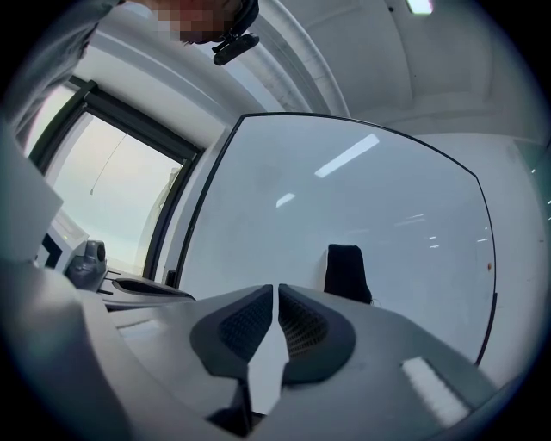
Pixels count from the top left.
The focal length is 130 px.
- pixel (276,178) camera depth: 30.6 cm
- pixel (157,188) distance from viewpoint: 57.2 cm
- pixel (303,174) depth value: 30.2 cm
- pixel (223,285) distance to camera: 24.4 cm
